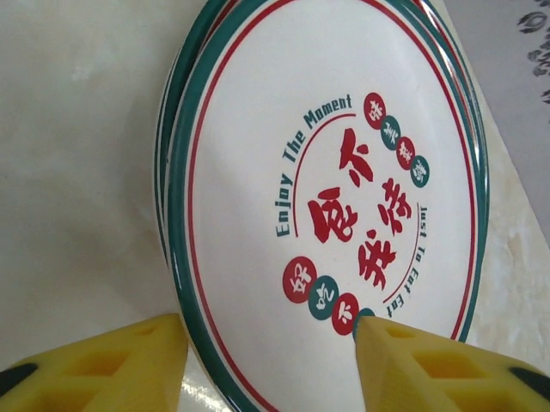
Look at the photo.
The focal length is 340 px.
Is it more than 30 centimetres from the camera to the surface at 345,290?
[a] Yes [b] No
[b] No
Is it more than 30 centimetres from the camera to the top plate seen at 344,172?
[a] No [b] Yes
[a] No
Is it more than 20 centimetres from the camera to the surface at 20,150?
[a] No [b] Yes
[a] No
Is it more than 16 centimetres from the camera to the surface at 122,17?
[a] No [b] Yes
[a] No
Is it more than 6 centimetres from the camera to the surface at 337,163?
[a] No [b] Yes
[b] Yes
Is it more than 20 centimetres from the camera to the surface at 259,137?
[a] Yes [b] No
[b] No
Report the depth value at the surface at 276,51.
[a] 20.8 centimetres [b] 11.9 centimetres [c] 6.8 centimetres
[b] 11.9 centimetres
